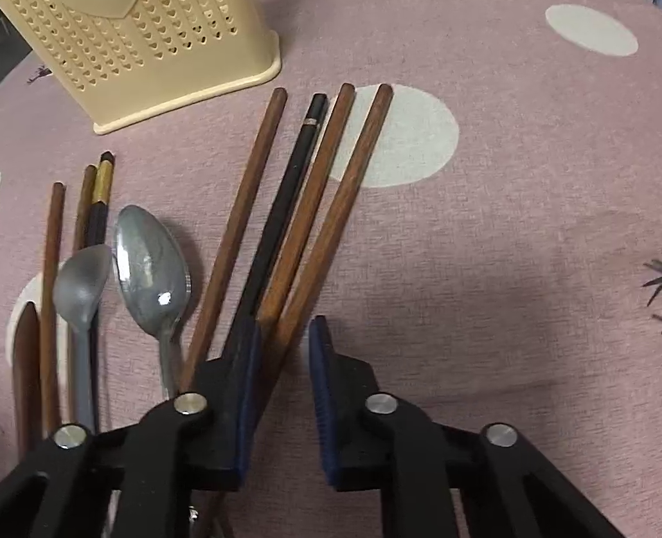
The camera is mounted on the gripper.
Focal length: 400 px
- relative depth the surface at 303,273 wrt the surface at 245,528: 3.6 cm.
- depth reading for the surface at 311,153: 17.0 cm.
- the surface at 180,141 vs the surface at 445,299 nearer camera: The surface at 445,299.
- the surface at 180,141–the surface at 445,299 distance: 15.8 cm.
